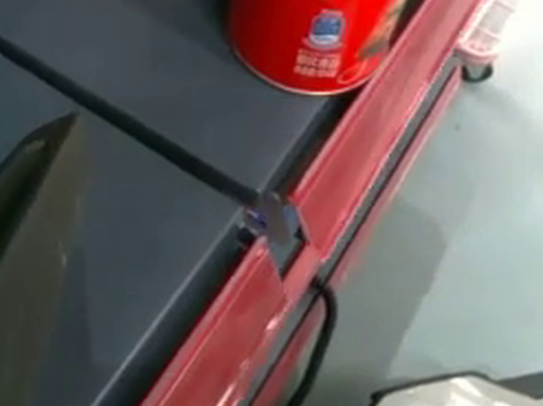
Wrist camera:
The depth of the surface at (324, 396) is 114.3 cm.
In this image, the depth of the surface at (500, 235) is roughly 133.5 cm.
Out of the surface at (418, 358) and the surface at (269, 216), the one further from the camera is the surface at (418, 358).
